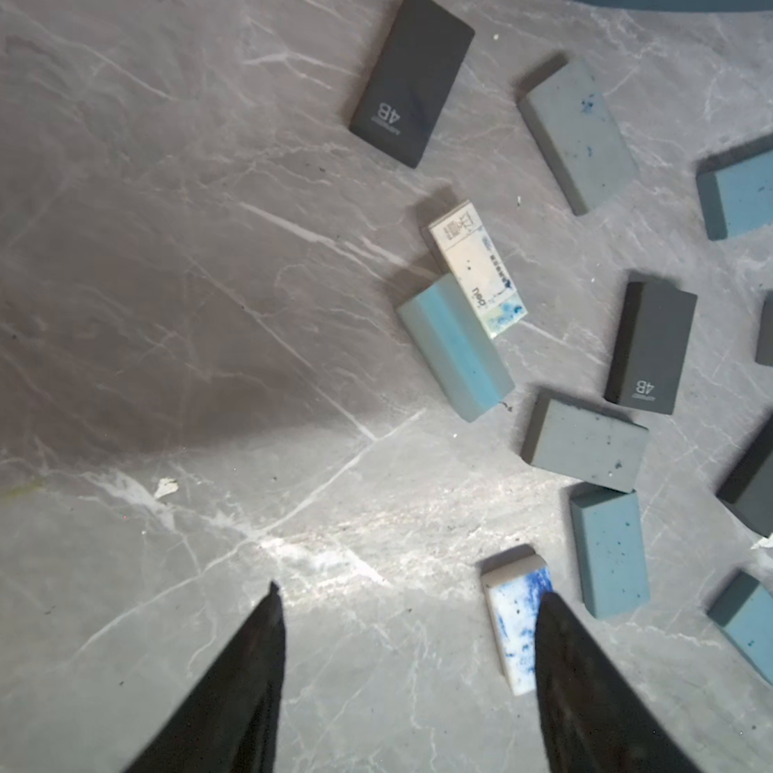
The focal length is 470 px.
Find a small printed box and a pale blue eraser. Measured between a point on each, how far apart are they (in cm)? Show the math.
Small printed box: pixel (458, 232), depth ≈ 15.5 cm
Pale blue eraser: pixel (755, 192), depth ≈ 17.9 cm
Offset in the image plane ≈ 11.8 cm
Depth offset = 17.9 − 15.5 = 2.4 cm
Distance = √(offset in the image plane² + depth offset²) = √(11.8² + 2.4²) = 12.0 cm
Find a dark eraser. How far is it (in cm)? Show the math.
Pixel: (431, 38)
Edges: (381, 149), (442, 7)
Size in pixels = √((442 − 381)² + (149 − 7)²) = 155 px
Physical size ≈ 4.7 cm
Distance = focal length × physical size / size in pixels = 470 × 4.7 / 155 = 14.3 cm
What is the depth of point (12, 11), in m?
0.135
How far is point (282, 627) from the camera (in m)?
0.093
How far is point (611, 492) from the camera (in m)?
0.183
